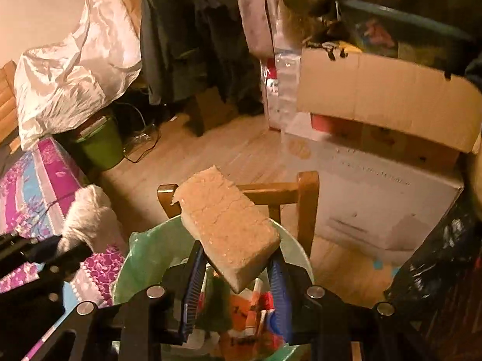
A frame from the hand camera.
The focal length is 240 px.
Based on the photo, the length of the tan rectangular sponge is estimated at 5.7 cm.
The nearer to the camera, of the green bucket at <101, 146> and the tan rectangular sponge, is the tan rectangular sponge.
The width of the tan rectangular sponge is 2.9 cm.
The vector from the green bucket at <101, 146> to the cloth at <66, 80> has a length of 49.2 cm.
